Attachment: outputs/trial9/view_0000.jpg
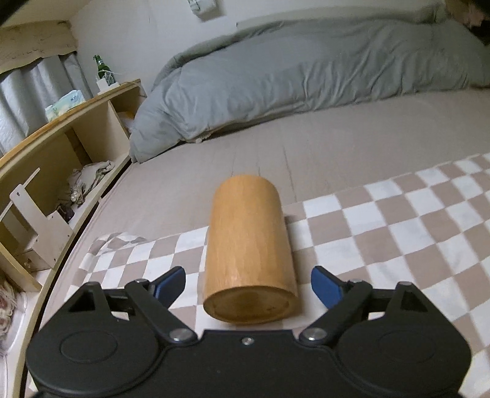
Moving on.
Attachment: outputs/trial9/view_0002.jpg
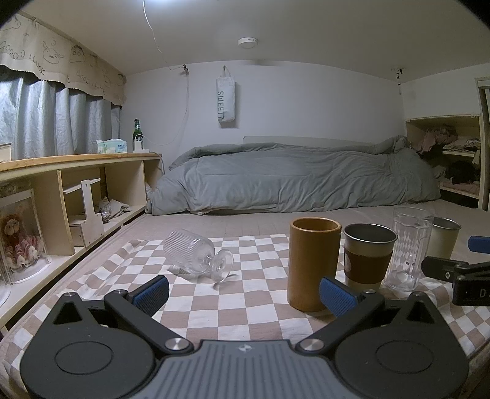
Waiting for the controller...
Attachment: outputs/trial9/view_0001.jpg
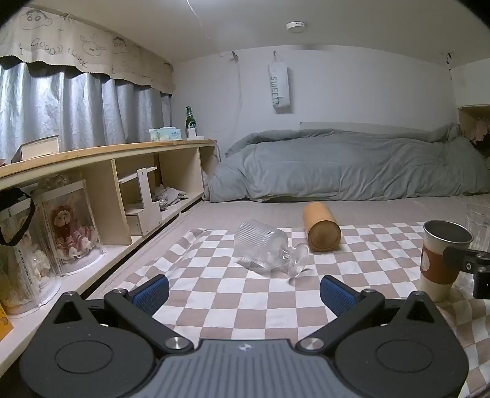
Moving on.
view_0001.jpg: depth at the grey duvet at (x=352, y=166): 107.7 cm.
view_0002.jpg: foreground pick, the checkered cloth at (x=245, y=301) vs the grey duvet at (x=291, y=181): The checkered cloth.
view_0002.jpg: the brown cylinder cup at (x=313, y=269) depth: 28.7 cm.
